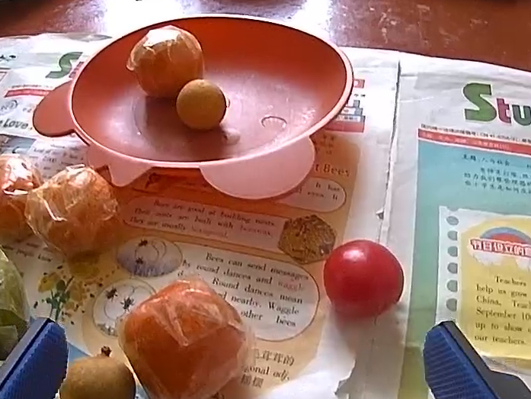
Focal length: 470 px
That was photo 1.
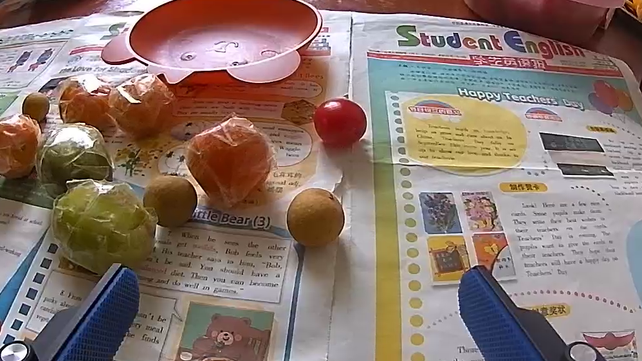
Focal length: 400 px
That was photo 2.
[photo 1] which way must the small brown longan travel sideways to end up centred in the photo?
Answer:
right
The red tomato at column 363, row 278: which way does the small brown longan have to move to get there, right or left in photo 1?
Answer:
right
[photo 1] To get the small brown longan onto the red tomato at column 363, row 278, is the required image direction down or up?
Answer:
up
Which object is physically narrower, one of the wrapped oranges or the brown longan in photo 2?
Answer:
the brown longan
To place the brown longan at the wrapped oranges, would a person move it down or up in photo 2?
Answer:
up
